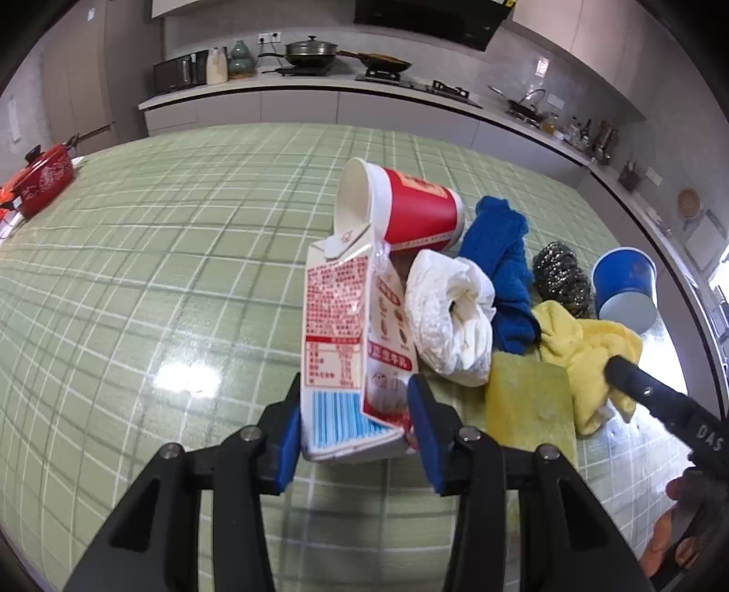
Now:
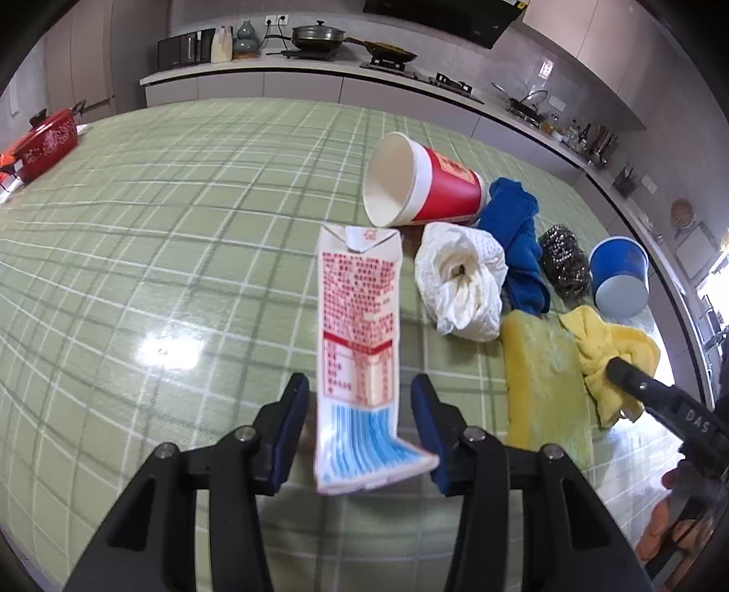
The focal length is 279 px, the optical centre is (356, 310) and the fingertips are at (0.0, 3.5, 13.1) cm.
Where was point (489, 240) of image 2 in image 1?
[472, 270]
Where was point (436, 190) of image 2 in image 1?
[400, 213]
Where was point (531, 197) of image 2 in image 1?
[518, 216]
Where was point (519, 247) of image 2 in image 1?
[504, 276]
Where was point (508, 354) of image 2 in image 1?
[489, 400]
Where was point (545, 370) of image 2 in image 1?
[527, 420]
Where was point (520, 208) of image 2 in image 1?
[505, 230]
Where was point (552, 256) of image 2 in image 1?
[547, 279]
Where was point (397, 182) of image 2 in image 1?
[359, 203]
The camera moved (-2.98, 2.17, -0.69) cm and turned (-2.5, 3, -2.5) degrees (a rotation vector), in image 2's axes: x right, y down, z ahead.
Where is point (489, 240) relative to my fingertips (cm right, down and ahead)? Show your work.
Match in image 1: (472, 270)
Lens distortion: too large to triangulate
Estimated depth ≈ 15.5 cm
Right of the camera ≈ 8.3 cm
Down from the camera ≈ -4.3 cm
From the fingertips = (right, down, depth) - fingertips = (8.3, -4.3, 15.5) - (0.0, 3.5, 13.1) = (8.3, -7.8, 2.4) cm
Between the fingers? no
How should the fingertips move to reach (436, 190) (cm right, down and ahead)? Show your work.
Match in image 1: (400, 213)
Lens distortion: too large to triangulate
Estimated depth ≈ 17.2 cm
Right of the camera ≈ 5.5 cm
Down from the camera ≈ -8.2 cm
From the fingertips = (right, down, depth) - fingertips = (5.5, -8.2, 17.2) - (0.0, 3.5, 13.1) = (5.5, -11.7, 4.1) cm
Between the fingers? no
